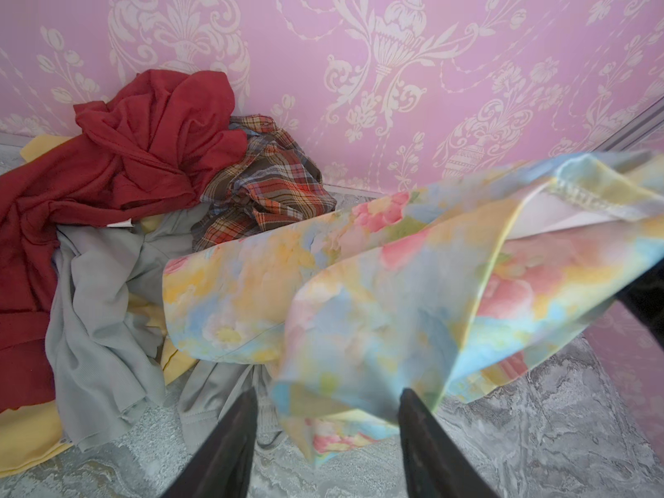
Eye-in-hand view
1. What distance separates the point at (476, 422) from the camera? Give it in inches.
Around 17.0 in.
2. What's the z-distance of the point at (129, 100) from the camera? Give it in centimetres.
Approximately 34.0 cm.
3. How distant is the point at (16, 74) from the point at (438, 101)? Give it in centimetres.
Straight line: 62.0 cm.
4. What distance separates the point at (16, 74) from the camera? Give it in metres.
About 0.359 m.
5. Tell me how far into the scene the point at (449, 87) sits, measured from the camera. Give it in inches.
18.6 in from the camera.
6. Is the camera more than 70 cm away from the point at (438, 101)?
Nope
